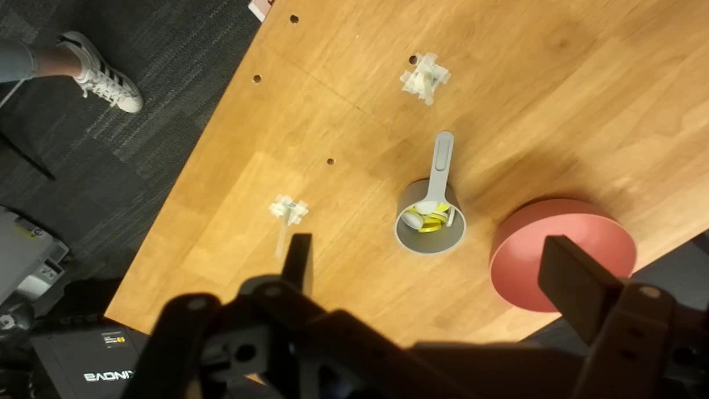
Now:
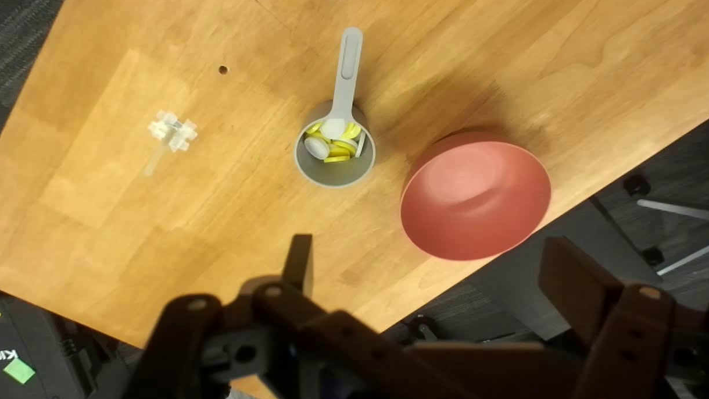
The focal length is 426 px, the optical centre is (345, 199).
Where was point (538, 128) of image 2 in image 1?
[620, 190]
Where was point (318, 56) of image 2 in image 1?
[411, 145]
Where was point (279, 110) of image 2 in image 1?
[377, 188]
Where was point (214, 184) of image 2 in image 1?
[321, 248]
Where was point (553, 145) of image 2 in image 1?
[636, 203]
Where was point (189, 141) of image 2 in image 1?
[301, 216]
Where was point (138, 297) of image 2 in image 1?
hidden
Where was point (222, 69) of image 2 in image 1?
[330, 161]
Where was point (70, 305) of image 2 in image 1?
hidden
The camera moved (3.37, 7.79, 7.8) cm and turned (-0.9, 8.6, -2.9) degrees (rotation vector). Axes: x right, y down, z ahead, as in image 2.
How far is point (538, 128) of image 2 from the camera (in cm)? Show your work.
In image 1: (620, 190)
Lens distortion: small
Without the rotation = (620, 190) rotated by (0.9, -8.6, 2.9) degrees = (537, 196)
Parallax in y = 196 - 128 = 68 px
Pixels from centre = 196 - 199 = -3 px
Depth = (focal length × move down - pixels from centre × move ahead) / parallax = (426 × 7.79 - (-3) × 7.8) / 68 = (3318.54 - (-23.4)) / 68 = 3341.94 / 68 = 49.1 cm
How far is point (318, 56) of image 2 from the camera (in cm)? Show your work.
In image 1: (411, 145)
Lens distortion: small
Without the rotation = (411, 145) rotated by (0.9, -8.6, 2.9) degrees = (349, 141)
Parallax in y = 141 - 56 = 85 px
Pixels from centre = 141 - 199 = -58 px
Depth = (focal length × move down - pixels from centre × move ahead) / parallax = (426 × 7.79 - (-58) × 7.8) / 85 = (3318.54 - (-452.4)) / 85 = 3770.94 / 85 = 44.4 cm
